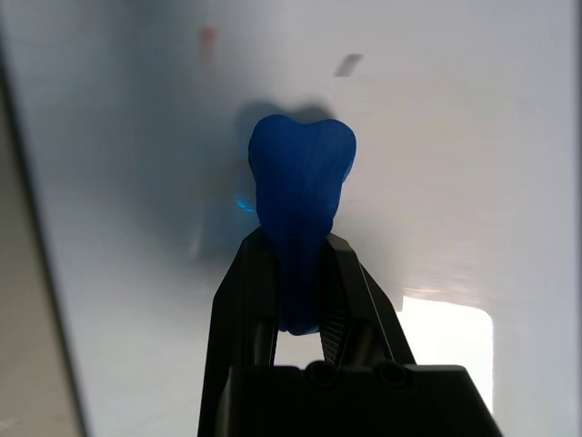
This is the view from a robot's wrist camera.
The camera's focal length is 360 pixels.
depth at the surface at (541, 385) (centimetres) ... 20.2
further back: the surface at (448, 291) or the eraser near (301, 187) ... surface at (448, 291)
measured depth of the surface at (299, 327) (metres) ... 0.125
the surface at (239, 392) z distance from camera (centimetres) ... 6.1
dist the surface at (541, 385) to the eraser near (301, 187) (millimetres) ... 194
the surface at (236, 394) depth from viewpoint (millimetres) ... 61
